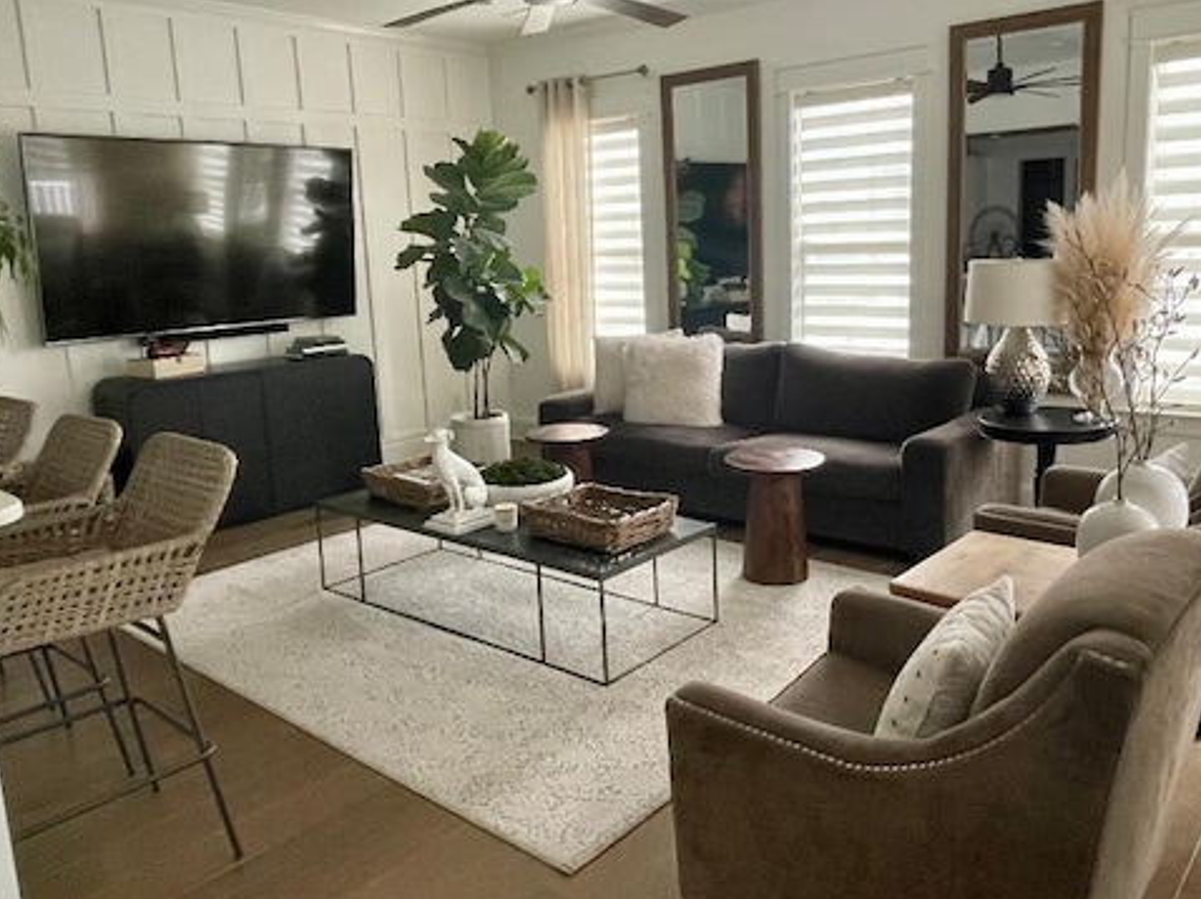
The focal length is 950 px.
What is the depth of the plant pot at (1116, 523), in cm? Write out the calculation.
Edges: (1075, 548), (1156, 519)
Physical size ≈ 19.1 cm
Size in pixels = √((1156 - 1075)² + (548 - 519)²) = 86 px
Depth = focal length · physical size / size in pixels = 950 · 19.1 / 86 = 211.0 cm
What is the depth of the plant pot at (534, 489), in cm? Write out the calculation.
Edges: (488, 498), (575, 481)
Physical size ≈ 33.5 cm
Size in pixels = √((575 - 488)² + (498 - 481)²) = 89 px
Depth = focal length · physical size / size in pixels = 950 · 33.5 / 89 = 357.6 cm
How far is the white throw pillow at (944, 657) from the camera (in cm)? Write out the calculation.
Edges: (1004, 577), (917, 739)
Physical size ≈ 29.9 cm
Size in pixels = √((1004 - 917)² + (739 - 577)²) = 184 px
Depth = focal length · physical size / size in pixels = 950 · 29.9 / 184 = 154.4 cm
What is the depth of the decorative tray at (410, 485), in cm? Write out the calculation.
Edges: (364, 486), (442, 486)
Physical size ≈ 31.1 cm
Size in pixels = 442 - 364 = 78 px
Depth = focal length · physical size / size in pixels = 950 · 31.1 / 78 = 378.8 cm
